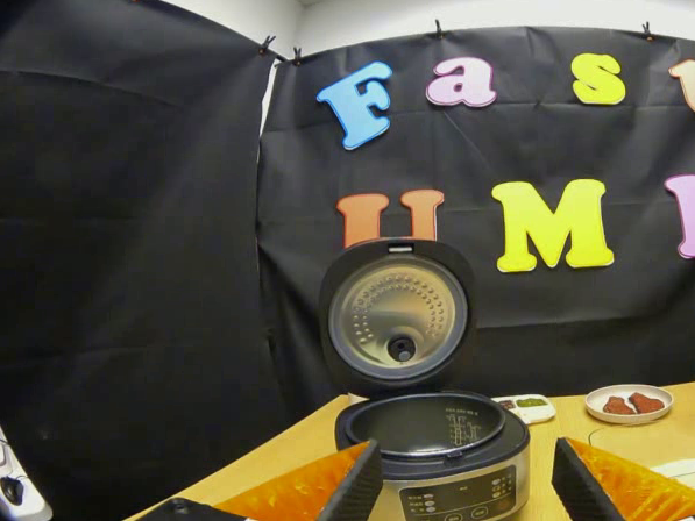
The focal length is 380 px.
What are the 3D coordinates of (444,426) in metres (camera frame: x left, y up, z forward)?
(-0.124, -0.272, 0.474)

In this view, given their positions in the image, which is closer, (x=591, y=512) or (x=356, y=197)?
(x=591, y=512)

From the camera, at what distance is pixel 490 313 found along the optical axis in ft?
3.054

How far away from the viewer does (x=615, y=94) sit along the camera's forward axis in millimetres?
843

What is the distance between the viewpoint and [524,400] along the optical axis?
28.16 inches

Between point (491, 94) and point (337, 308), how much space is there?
3.089 ft

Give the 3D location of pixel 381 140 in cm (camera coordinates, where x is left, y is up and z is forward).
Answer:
(-8.3, 42.5, 111.0)

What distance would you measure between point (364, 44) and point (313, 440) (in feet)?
4.699

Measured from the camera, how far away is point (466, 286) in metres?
0.521

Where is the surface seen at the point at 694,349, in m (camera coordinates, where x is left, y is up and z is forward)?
(-0.905, -0.273, 0.642)

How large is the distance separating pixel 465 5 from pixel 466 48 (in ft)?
1.323

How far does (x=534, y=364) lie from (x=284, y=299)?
29.94 inches

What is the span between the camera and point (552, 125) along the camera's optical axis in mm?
921

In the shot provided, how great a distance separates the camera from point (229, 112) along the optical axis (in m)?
1.092

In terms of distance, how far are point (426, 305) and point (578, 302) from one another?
0.577 meters

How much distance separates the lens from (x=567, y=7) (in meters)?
1.013

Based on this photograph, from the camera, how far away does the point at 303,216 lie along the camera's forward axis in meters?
1.140

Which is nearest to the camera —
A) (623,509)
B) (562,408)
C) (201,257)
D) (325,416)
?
(623,509)

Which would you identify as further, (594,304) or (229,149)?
(229,149)

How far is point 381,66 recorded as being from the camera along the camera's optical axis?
116.4 cm

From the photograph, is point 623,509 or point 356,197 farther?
point 356,197

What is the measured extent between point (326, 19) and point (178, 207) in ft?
4.246

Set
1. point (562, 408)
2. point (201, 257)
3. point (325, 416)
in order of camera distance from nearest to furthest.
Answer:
1. point (562, 408)
2. point (325, 416)
3. point (201, 257)
